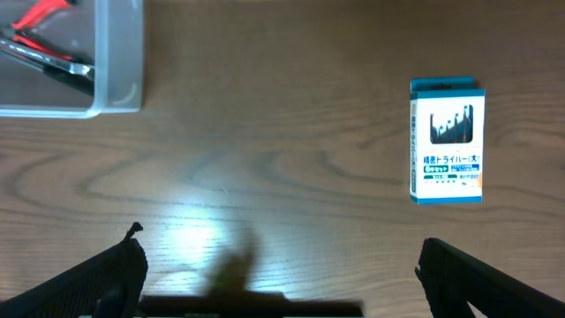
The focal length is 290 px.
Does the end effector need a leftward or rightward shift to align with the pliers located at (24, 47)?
Left.

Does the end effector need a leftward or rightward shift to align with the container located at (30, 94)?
Left.

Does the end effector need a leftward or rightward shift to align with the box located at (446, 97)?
Right.

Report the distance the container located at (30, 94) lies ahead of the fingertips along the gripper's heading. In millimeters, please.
284 millimeters.

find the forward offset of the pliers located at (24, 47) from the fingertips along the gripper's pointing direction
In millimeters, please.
290 millimeters.

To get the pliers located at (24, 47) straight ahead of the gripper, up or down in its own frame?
Up.

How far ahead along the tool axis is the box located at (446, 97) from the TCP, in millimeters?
253 millimeters.

